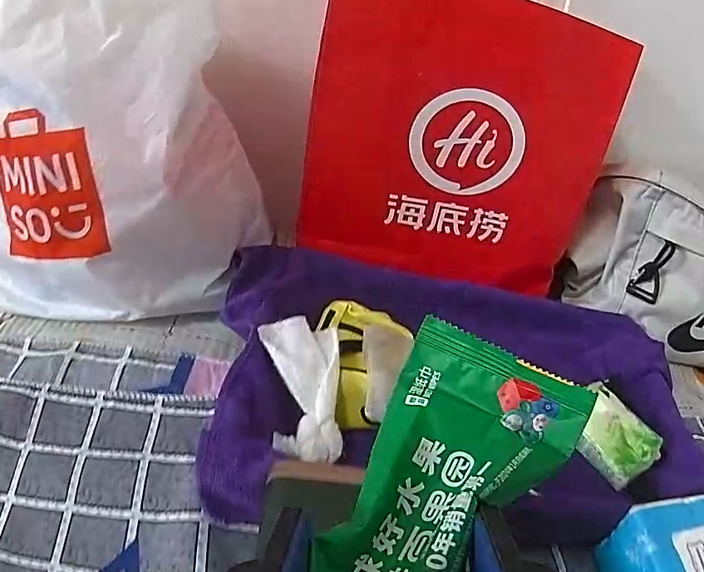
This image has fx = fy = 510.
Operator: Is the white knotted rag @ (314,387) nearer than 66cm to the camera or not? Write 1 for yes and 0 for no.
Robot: 1
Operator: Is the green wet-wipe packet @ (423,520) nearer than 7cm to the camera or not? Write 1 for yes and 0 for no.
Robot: 0
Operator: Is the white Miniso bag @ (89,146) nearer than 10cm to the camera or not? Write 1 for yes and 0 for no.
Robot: 0
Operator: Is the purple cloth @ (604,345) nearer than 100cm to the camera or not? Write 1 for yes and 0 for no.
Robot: 1
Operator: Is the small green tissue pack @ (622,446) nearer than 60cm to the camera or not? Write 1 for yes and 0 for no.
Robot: 1
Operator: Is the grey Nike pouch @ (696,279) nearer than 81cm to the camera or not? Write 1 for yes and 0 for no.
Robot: 1
